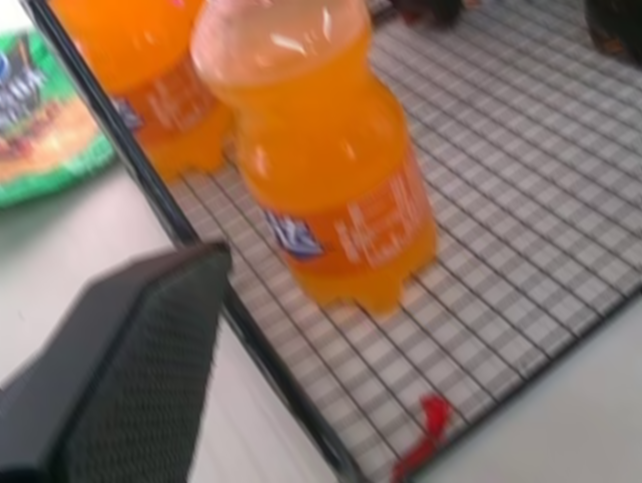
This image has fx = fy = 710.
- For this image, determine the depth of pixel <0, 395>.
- 0.073 metres.
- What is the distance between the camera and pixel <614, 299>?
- That's 0.254 metres.
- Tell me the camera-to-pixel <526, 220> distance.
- About 0.296 metres.
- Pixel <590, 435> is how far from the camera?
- Roughly 0.224 metres.
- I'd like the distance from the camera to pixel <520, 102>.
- Looks like 0.348 metres.
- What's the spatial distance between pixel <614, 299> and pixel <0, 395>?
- Close to 0.229 metres.
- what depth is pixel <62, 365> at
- The camera is 0.072 metres from pixel <62, 365>.
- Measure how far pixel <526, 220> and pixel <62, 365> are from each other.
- Around 0.251 metres, point to point.
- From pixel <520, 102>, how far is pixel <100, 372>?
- I get 0.314 metres.
